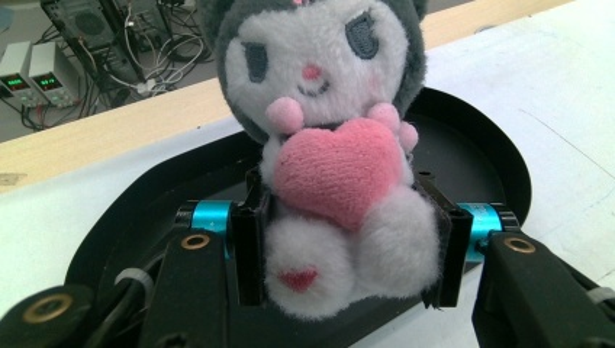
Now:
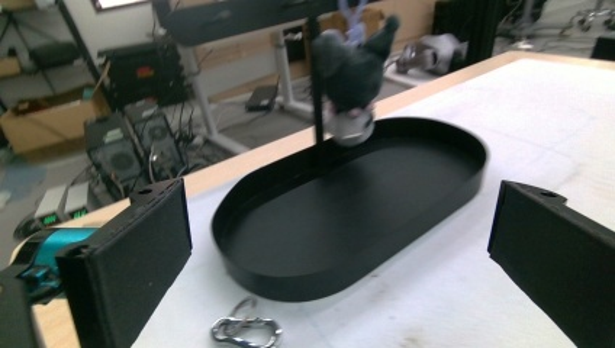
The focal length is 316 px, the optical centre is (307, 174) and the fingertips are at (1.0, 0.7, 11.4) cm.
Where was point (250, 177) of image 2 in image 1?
[154, 172]
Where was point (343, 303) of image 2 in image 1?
out of view
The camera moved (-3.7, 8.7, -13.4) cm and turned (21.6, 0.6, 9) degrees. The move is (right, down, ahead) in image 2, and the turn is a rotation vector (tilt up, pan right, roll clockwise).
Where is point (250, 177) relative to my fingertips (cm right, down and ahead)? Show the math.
In image 1: (154, 172)
Lens distortion: small
Without the rotation = (154, 172) rotated by (-21.6, -0.6, -9) degrees = (148, 324)
Disparity in y = 324 - 177 = 147 px
Pixels from centre = 324 - 174 = 150 px
Depth = (focal length * move down - pixels from centre * move ahead) / disparity = (316 * 8.7 - 150 * (-13.4)) / 147 = (2749.2 - (-2010)) / 147 = 4759.2 / 147 = 32.4 cm
Right of the camera = (x - centre x) * depth / focal length = (250 - 307) * 32.4 / 316 = -5.8 cm
Down from the camera = (y - centre y) * depth / focal length = (177 - 174) * 32.4 / 316 = 0.3 cm
Offset = (right, down, depth) - fingertips = (-5.8, 0.3, 32.4) - (1.0, 0.7, 11.4) = (-6.8, -0.4, 21.0) cm
If I closed now, would that point be between the fingertips? no
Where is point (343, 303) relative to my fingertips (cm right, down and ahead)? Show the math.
In image 1: out of view, so can't triangulate
Estimated depth: about 23.0 cm
Right of the camera = (x - centre x) * depth / focal length = (343 - 307) * 23.0 / 316 = 2.6 cm
Down from the camera = (y - centre y) * depth / focal length = (303 - 174) * 23.0 / 316 = 9.4 cm
Offset = (right, down, depth) - fingertips = (2.6, 9.4, 23.0) - (1.0, 0.7, 11.4) = (1.6, 8.7, 11.6) cm
If I closed now, would that point be between the fingertips? no
